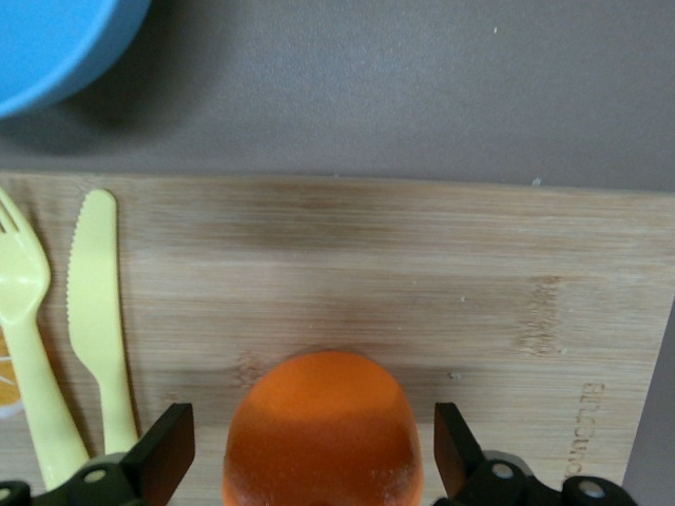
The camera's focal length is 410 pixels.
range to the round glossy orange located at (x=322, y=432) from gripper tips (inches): 1.4
